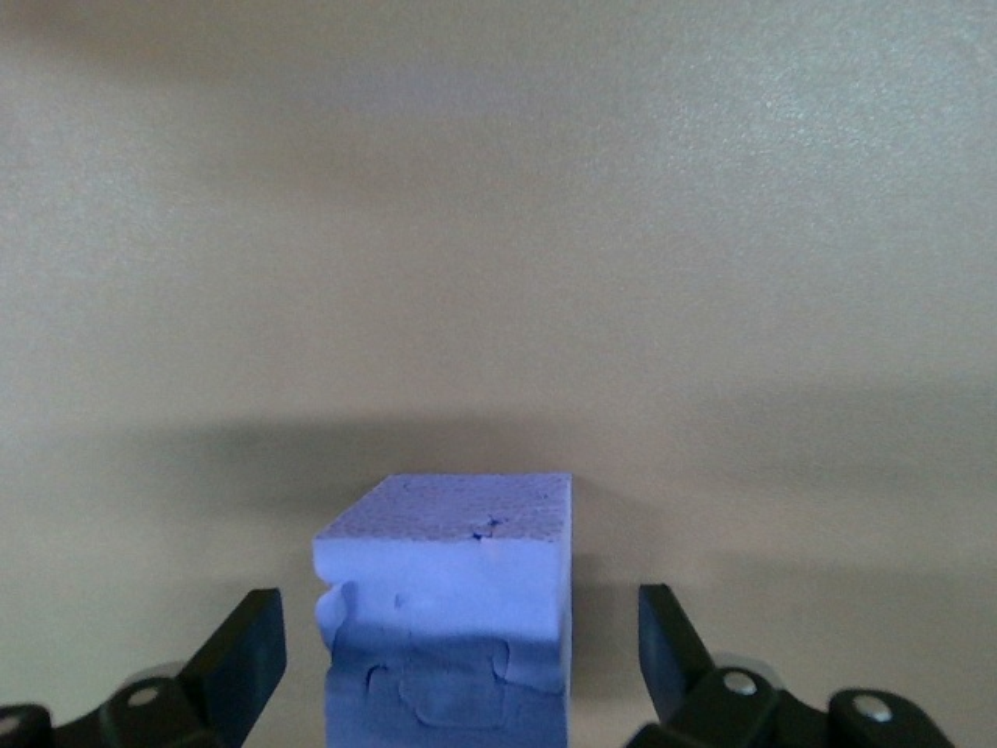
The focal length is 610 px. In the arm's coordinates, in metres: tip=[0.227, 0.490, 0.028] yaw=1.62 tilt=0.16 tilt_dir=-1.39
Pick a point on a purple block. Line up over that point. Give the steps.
Purple block: at (446, 600)
Spot straight below the gripper: (462, 595)
Error right in the picture ~ 0.004 m
Error up in the picture ~ 0.017 m
Picture right, in the arm's axes = (cos(yaw), sin(yaw)) = (cos(1.62), sin(1.62)) = (-0.049, 0.999)
Picture up, in the arm's axes = (-sin(yaw), cos(yaw)) = (-0.999, -0.049)
Move = error right * picture right + error up * picture up = 0.004 * (-0.049, 0.999) + 0.017 * (-0.999, -0.049) = (-0.017, 0.003) m
New position = tip + move = (0.227, 0.490) + (-0.017, 0.003) = (0.210, 0.493) m
Distance to move = sqrt((-0.017)**2 + 0.003**2) = 0.017 m
Lined up to begin with (within 0.02 m)? 0.017 < 0.02, so yes
